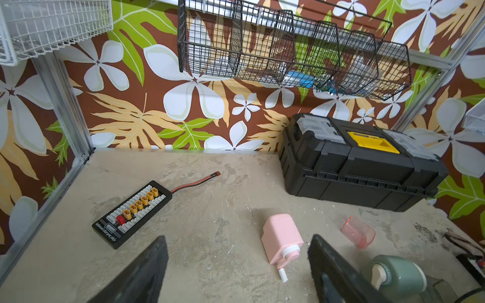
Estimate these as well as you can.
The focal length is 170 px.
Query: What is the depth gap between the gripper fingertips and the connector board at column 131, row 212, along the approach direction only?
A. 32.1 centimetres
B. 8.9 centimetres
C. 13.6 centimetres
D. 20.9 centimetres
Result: D
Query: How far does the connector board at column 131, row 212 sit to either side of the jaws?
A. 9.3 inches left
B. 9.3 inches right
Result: A
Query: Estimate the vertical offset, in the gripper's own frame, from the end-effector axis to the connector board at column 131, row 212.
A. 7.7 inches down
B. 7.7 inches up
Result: A
